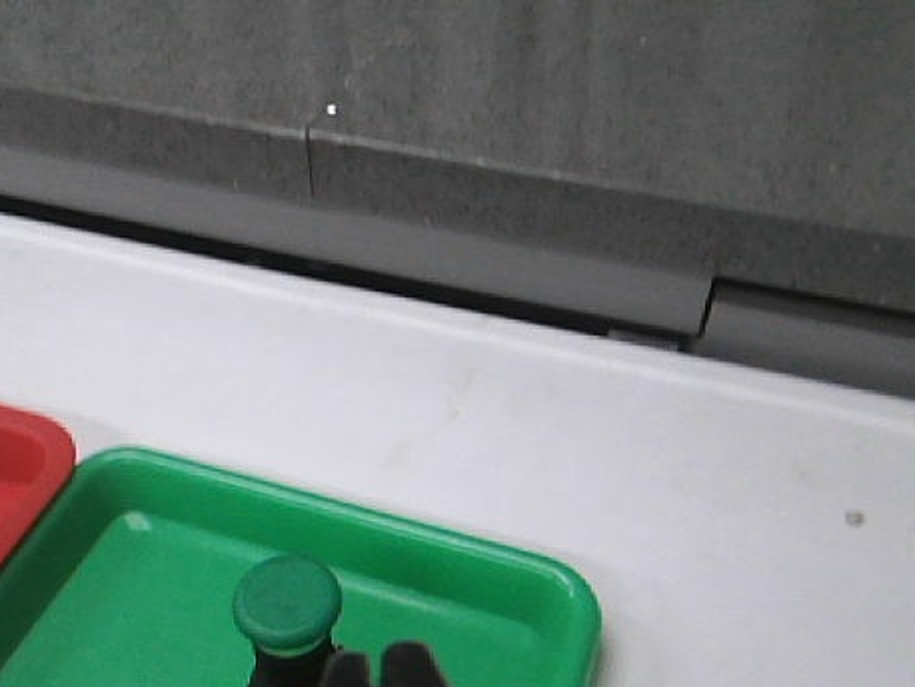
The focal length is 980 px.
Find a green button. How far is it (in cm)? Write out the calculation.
Location: (288, 598)
Edges: (251, 640), (324, 567)
Apparent size = √((324 − 251)² + (640 − 567)²) = 103 px
True size ≈ 3.6 cm
Depth = focal length × true size ÷ apparent size = 980 × 3.6 ÷ 103 = 34.3 cm
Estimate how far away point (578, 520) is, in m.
0.47
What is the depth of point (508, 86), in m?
0.56
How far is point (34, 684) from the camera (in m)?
0.41
